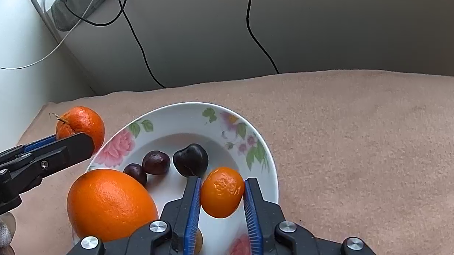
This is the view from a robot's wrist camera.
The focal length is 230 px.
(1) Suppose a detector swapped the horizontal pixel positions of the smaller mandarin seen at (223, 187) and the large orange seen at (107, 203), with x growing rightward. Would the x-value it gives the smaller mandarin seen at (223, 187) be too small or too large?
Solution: too small
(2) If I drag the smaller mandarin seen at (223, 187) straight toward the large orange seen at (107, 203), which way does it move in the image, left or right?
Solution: left
